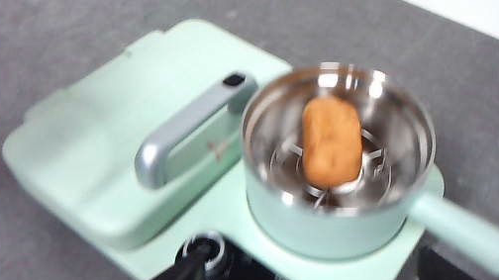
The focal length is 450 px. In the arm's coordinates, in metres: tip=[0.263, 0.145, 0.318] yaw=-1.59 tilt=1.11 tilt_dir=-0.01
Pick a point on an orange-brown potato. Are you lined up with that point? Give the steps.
Orange-brown potato: pixel (332, 128)
Spot straight below the gripper: below the picture
Offset right in the picture ≈ 0.017 m
Offset up in the picture ≈ 0.199 m
Picture right, in the arm's axes = (cos(yaw), sin(yaw)) = (cos(-1.59), sin(-1.59)) = (-0.019, -1.000)
Picture up, in the arm's axes = (-sin(yaw), cos(yaw)) = (1.000, -0.019)
Move = offset right × picture right + offset up × picture up = 0.017 × (-0.019, -1.000) + 0.199 × (1.000, -0.019) = (0.199, -0.021) m
New position = tip + move = (0.263, 0.145) + (0.199, -0.021) = (0.462, 0.124) m
Distance to move = √(0.199² + (-0.021)²) = 0.200 m
Lined up (within 0.02 m)? 0.200 ≥ 0.02, so no
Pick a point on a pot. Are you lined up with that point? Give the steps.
Pot: pixel (345, 222)
Spot straight below the gripper: below the picture
Offset right in the picture ≈ 0.026 m
Offset up in the picture ≈ 0.120 m
Picture right, in the arm's axes = (cos(yaw), sin(yaw)) = (cos(-1.59), sin(-1.59)) = (-0.019, -1.000)
Picture up, in the arm's axes = (-sin(yaw), cos(yaw)) = (1.000, -0.019)
Move = offset right × picture right + offset up × picture up = 0.026 × (-0.019, -1.000) + 0.120 × (1.000, -0.019) = (0.120, -0.028) m
New position = tip + move = (0.263, 0.145) + (0.120, -0.028) = (0.383, 0.117) m
Distance to move = √(0.120² + (-0.028)²) = 0.123 m
Lined up (within 0.02 m)? 0.123 ≥ 0.02, so no
